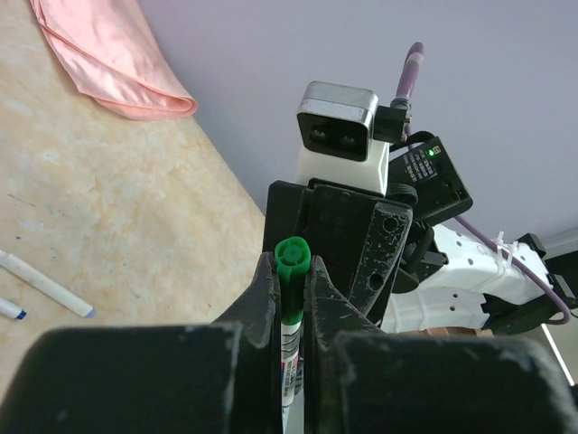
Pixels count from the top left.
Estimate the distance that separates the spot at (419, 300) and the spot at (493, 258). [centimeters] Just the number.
12.8
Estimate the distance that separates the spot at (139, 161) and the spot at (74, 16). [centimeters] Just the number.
22.0
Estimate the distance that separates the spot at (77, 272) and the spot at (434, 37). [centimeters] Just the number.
62.1
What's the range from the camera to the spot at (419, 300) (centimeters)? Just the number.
49.2
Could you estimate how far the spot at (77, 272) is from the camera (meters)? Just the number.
0.356
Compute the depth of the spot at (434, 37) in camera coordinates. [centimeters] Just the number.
58.2
